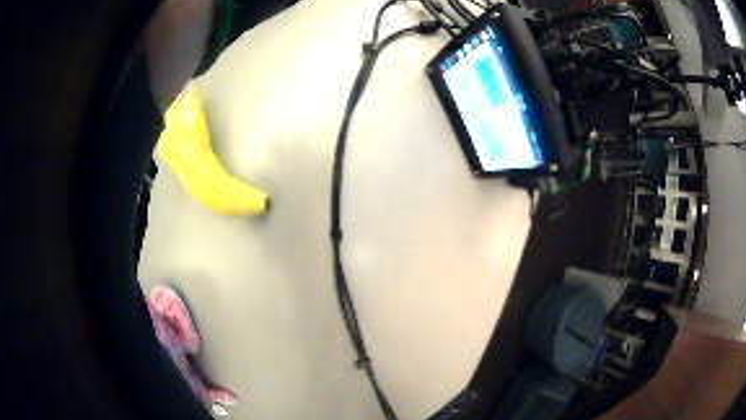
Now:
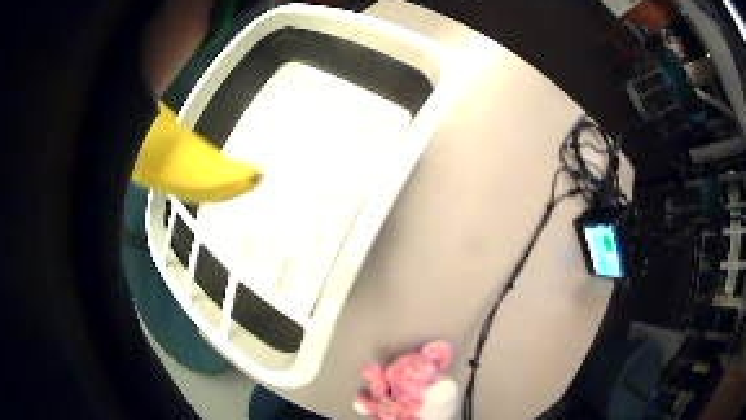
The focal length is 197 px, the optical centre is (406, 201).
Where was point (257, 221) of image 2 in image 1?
out of view
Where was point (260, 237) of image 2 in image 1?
out of view
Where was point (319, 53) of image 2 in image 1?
out of view
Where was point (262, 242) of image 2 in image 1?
out of view
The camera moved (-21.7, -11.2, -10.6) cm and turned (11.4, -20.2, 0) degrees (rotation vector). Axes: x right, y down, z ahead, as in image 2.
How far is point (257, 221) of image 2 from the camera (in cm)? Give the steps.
Match in image 1: out of view, so can't triangulate
Estimated depth ≈ 19.0 cm
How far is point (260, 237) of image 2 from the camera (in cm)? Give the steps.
Match in image 1: out of view, so can't triangulate
Estimated depth ≈ 18.9 cm
